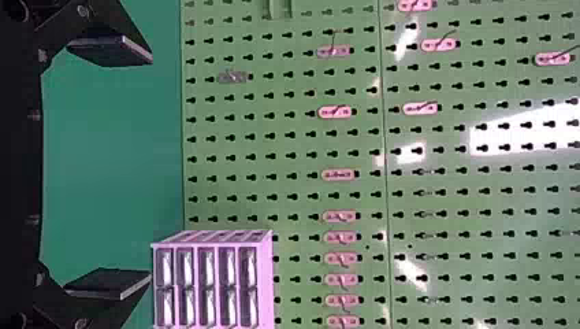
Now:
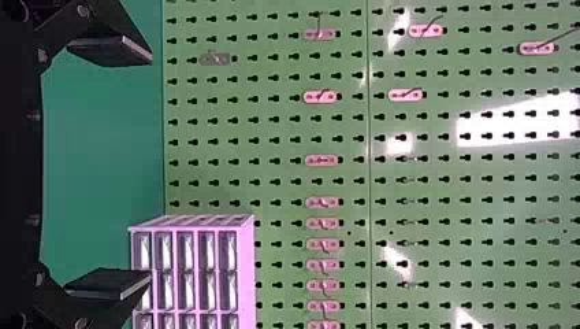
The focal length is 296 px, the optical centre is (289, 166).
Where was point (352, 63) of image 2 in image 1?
[366, 78]
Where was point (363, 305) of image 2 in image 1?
[383, 320]
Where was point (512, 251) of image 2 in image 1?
[536, 265]
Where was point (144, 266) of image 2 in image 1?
[166, 282]
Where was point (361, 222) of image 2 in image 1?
[379, 236]
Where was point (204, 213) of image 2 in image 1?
[223, 228]
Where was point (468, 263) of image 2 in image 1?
[491, 278]
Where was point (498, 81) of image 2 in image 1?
[514, 92]
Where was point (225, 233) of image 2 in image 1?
[245, 249]
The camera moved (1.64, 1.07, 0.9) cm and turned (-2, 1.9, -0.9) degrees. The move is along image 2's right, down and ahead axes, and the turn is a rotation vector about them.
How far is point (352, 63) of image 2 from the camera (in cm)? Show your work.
Same point in image 1: (366, 78)
Lens distortion: small
With the camera's turn undone = (366, 78) rotated by (2, -1.9, 0.9) degrees = (358, 69)
Shift in x = 358 - 352 = 6 px, too small to triangulate
Depth ≈ 69.3 cm
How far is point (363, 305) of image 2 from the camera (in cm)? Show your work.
Same point in image 1: (383, 320)
Lens distortion: small
With the camera's turn undone = (383, 320) rotated by (2, -1.9, 0.9) degrees = (369, 307)
Shift in x = 369 - 363 = 6 px, too small to triangulate
Depth ≈ 72.6 cm
